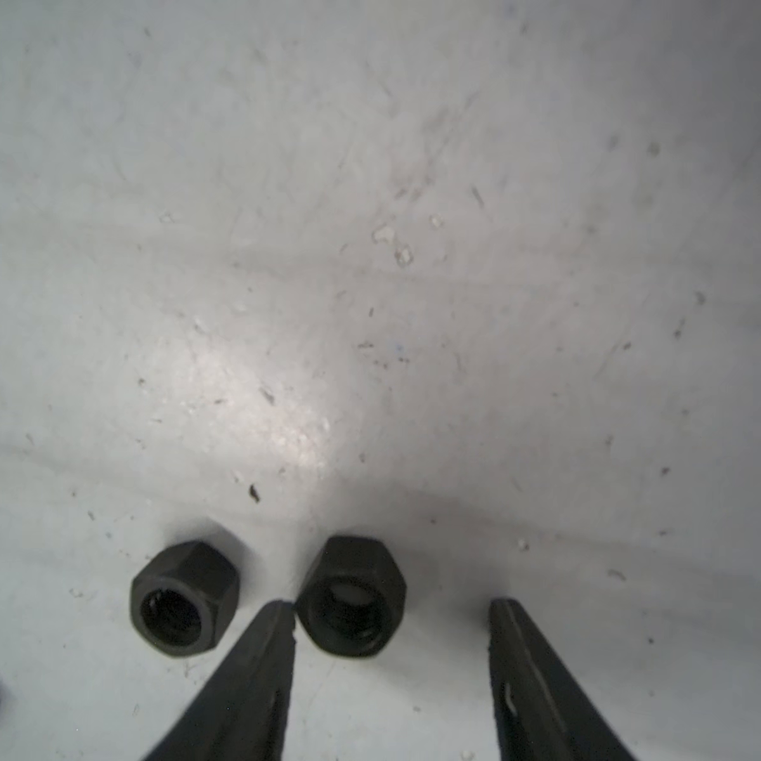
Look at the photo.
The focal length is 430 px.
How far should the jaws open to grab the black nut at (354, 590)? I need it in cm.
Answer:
2.1
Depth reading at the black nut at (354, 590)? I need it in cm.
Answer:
9.3
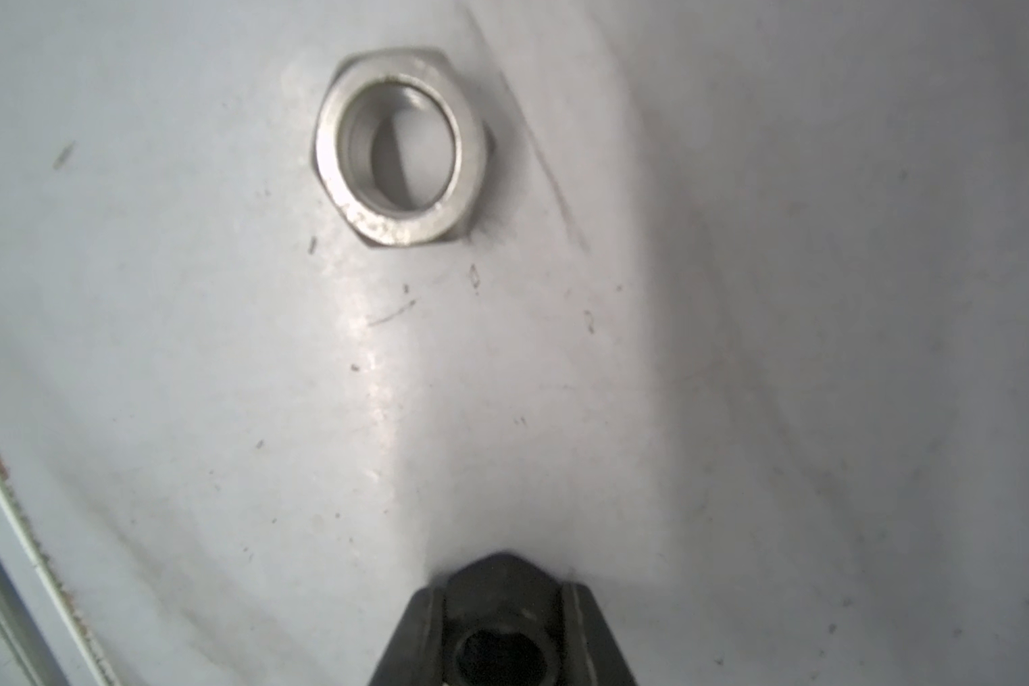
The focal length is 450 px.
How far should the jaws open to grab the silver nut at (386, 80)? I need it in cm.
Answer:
2.4
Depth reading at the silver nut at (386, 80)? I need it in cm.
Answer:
6.2
